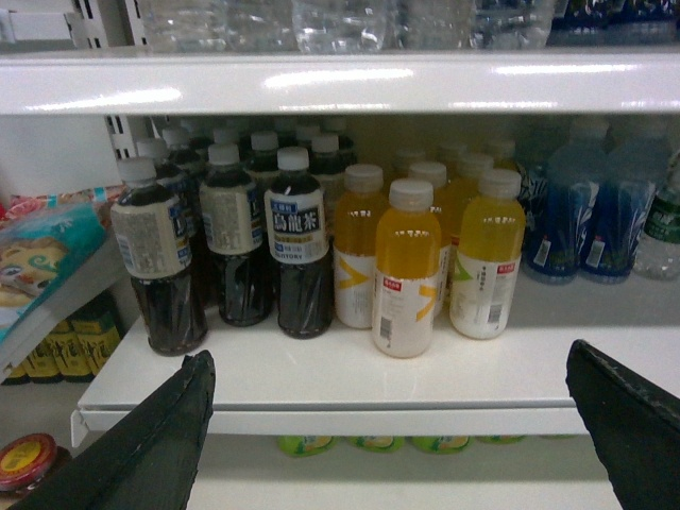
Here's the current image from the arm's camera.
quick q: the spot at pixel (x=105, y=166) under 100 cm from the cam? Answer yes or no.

yes

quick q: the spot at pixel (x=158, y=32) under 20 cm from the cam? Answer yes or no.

no

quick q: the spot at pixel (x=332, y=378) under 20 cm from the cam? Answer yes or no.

no

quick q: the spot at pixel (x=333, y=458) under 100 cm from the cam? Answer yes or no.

yes

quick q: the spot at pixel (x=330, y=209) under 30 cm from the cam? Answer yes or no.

no

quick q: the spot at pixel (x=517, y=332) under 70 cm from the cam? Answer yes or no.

yes

